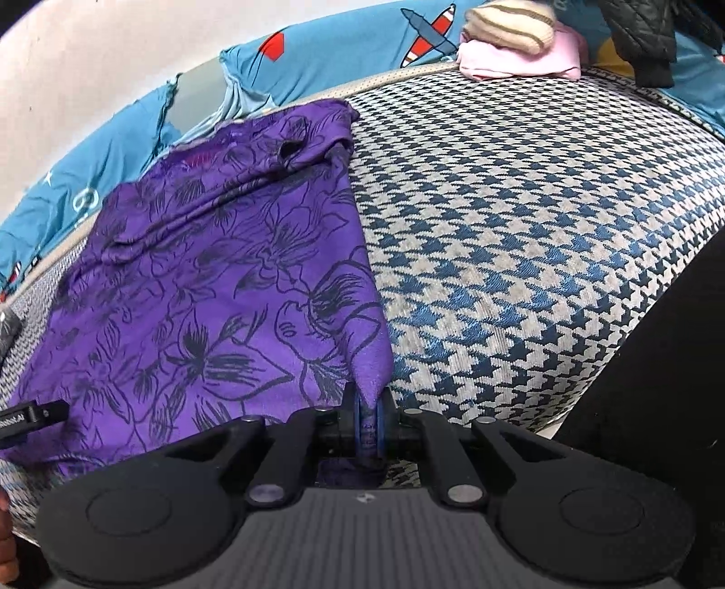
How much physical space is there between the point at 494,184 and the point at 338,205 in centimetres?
12.5

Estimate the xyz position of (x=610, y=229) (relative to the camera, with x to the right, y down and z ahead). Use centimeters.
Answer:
(17.9, -6.2, 19.3)

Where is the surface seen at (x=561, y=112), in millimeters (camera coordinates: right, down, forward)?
(237, -243, 301)

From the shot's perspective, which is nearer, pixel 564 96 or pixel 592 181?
pixel 592 181

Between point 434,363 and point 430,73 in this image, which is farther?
point 430,73

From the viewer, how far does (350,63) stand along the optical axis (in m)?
0.49

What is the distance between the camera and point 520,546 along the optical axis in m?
0.04

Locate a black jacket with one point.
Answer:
(643, 36)

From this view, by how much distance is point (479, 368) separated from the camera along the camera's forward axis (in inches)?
7.45

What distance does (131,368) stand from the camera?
21.9 cm

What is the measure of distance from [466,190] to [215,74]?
0.53 meters

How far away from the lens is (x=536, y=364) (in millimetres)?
194

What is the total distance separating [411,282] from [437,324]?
0.102 feet

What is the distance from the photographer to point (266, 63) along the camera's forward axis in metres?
0.46

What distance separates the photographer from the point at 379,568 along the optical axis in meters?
0.04

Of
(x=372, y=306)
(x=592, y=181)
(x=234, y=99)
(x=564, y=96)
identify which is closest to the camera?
(x=372, y=306)

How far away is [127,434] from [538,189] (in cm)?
35.7

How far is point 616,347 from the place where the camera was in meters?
0.20
